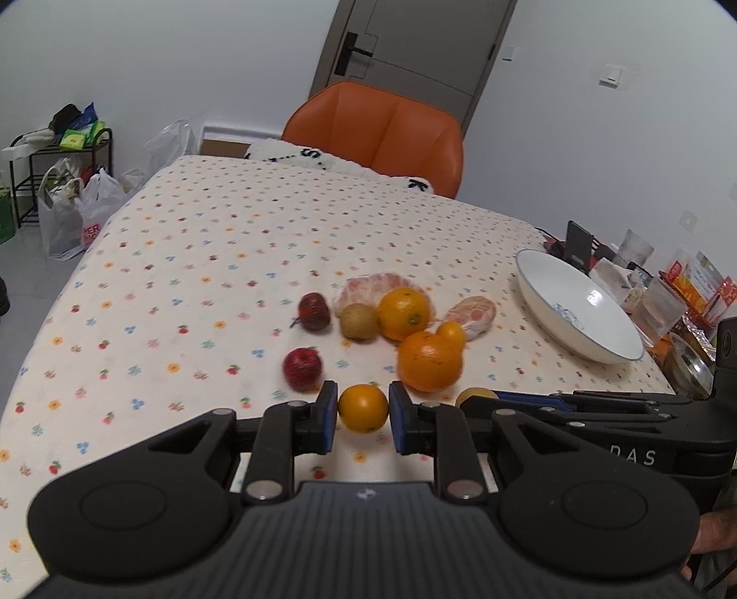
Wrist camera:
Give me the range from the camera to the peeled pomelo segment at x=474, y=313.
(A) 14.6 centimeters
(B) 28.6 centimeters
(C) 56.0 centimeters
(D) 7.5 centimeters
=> (B) 28.6 centimeters
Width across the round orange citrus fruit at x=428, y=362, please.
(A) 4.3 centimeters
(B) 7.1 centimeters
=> (A) 4.3 centimeters
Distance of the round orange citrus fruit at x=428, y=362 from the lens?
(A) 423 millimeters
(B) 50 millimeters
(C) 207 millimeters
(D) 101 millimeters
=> (C) 207 millimeters
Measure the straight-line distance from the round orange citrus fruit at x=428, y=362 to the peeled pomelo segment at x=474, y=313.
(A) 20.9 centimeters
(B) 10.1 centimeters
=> (B) 10.1 centimeters
